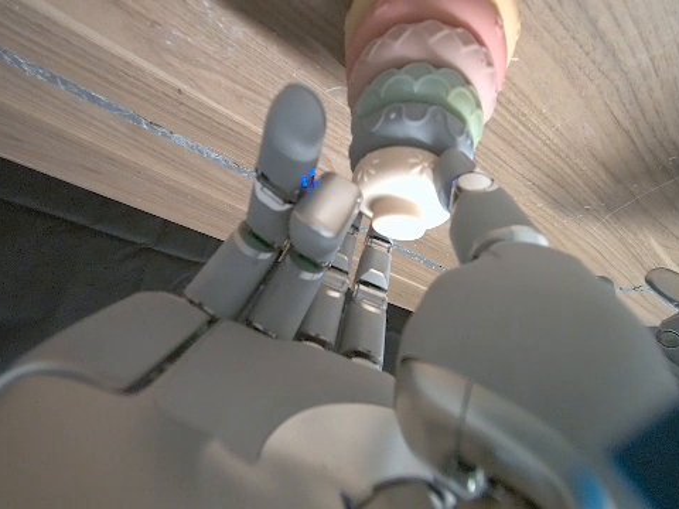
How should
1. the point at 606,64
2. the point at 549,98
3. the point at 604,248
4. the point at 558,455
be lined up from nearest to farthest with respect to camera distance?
the point at 558,455 → the point at 606,64 → the point at 549,98 → the point at 604,248

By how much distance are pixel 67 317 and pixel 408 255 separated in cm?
48.9

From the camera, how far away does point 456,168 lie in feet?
0.363

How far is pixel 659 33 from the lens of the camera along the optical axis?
6.35 inches

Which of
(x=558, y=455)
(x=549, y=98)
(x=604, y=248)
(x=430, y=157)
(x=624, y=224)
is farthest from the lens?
(x=604, y=248)

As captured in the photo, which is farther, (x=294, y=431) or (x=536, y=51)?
(x=536, y=51)

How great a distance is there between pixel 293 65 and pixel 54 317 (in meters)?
0.459

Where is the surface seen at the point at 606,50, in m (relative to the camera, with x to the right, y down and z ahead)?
(0.143, -0.101, 0.173)

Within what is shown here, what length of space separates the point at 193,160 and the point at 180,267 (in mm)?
239

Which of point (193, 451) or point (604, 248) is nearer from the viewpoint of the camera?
point (193, 451)

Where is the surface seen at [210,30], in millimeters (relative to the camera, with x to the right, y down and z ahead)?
(-83, -132, 207)

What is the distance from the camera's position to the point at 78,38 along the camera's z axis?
0.765 feet

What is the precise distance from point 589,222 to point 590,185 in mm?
65

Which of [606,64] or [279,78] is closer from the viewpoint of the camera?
[606,64]

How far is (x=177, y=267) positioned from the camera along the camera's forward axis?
528 mm

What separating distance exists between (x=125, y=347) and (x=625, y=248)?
1.506ft

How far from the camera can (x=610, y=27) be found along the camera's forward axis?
163 mm

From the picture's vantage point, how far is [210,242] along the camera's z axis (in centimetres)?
56.6

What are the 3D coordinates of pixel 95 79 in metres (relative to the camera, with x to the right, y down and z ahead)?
(-0.202, -0.133, 0.267)

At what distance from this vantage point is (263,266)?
9.8 cm

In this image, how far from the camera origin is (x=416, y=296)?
67.9cm

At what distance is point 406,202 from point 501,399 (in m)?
0.094

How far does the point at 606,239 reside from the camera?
34.0cm
